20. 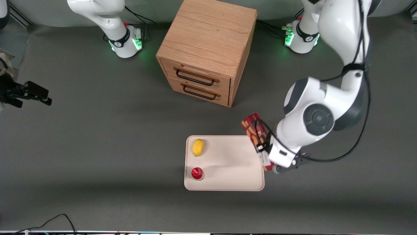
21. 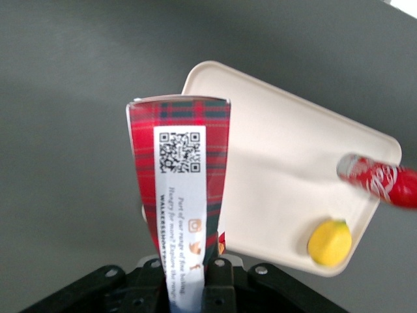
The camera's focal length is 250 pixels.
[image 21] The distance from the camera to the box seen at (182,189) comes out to 10cm.
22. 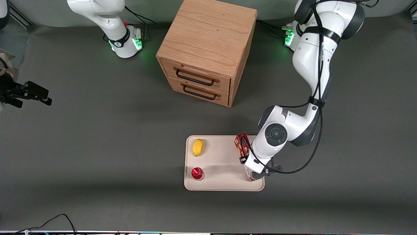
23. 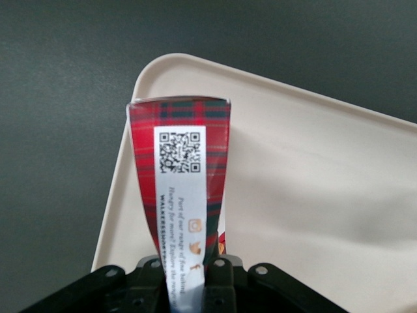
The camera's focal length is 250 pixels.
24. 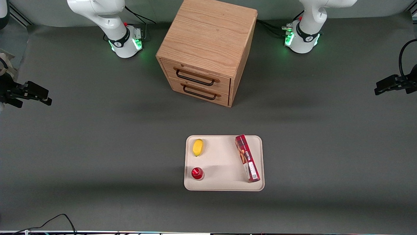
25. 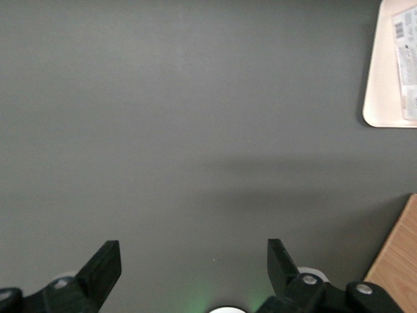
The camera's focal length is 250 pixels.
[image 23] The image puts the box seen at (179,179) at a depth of 10cm.
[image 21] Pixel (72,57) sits 34cm from the camera.
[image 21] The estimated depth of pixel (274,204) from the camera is 43cm.
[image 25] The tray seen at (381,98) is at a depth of 54cm.
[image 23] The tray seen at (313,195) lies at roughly 23cm from the camera.
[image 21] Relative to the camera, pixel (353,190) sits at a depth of 44cm.
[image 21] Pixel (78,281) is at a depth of 10cm.
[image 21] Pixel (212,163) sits 10cm from the camera.
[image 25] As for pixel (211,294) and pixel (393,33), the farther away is pixel (211,294).
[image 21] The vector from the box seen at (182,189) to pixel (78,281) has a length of 6cm.
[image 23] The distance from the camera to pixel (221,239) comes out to 16cm.
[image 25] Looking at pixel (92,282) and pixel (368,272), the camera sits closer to pixel (92,282).
